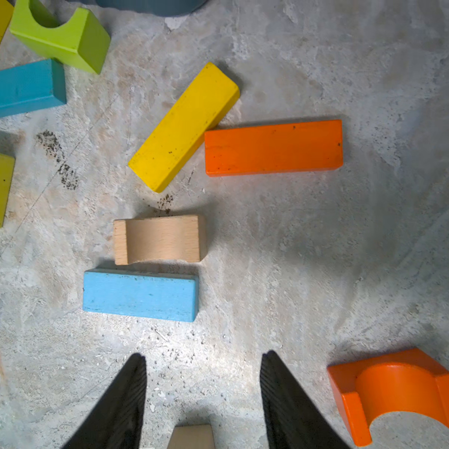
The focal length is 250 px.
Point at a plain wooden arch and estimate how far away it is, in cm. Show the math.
Pixel: (160, 238)
Edges: (159, 217), (160, 260)
Size in pixels = √((160 − 159)² + (260 − 217)²) = 43 px
Physical size ≈ 3.0 cm
Depth = focal length × physical size ÷ size in pixels = 250 × 3.0 ÷ 43 = 17.4 cm
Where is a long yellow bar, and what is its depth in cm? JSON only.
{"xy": [184, 126], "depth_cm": 18.0}
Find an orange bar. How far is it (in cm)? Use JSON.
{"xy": [272, 148], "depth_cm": 17.0}
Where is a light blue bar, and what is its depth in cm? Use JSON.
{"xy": [139, 296], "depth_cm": 18.4}
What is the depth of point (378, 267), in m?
0.172
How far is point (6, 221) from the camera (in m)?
0.218
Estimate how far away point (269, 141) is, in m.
0.171
